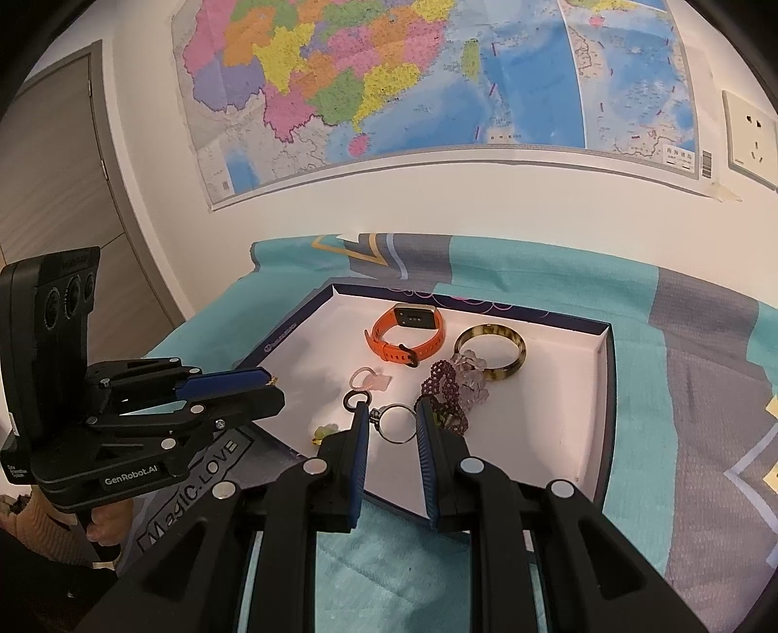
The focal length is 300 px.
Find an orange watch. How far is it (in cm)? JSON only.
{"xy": [406, 315], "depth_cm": 28.6}
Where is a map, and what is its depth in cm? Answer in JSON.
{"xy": [282, 106], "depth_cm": 34.1}
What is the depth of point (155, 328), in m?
1.096
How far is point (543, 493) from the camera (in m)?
0.066
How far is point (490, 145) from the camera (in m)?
0.260
